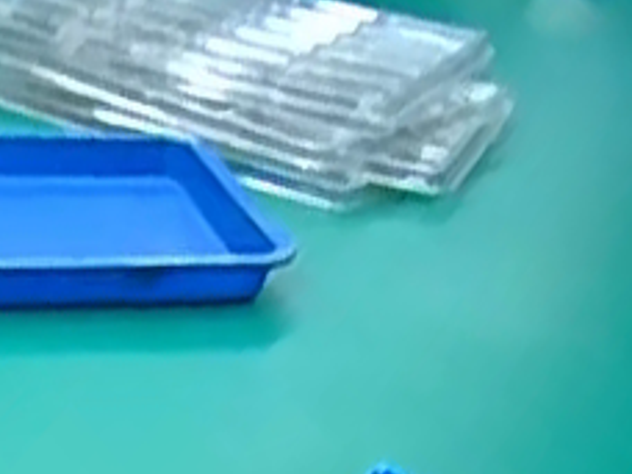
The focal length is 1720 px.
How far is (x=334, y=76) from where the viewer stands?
0.963 meters

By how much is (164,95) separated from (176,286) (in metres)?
0.209

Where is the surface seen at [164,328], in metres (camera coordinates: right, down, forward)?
(-0.064, 0.039, 0.729)

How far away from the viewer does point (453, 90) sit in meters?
1.051

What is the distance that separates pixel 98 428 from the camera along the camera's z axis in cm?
64.1

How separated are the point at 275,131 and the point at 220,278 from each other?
0.179 metres

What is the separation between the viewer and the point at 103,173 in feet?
2.760

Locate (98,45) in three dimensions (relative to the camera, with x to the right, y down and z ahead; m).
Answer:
(-0.121, -0.107, 0.957)

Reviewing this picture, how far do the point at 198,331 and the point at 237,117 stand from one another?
8.01 inches

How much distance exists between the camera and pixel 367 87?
936 millimetres

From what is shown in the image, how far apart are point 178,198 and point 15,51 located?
18.8 centimetres

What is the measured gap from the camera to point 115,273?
0.725m

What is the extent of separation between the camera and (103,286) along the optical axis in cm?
72.5

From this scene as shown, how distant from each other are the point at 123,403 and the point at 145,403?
0.011 meters

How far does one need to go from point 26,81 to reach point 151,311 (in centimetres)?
26.5

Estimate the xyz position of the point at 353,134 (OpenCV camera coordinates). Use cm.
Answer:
(1.9, -5.3, 89.8)

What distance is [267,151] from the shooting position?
2.964ft

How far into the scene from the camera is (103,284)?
2.378ft
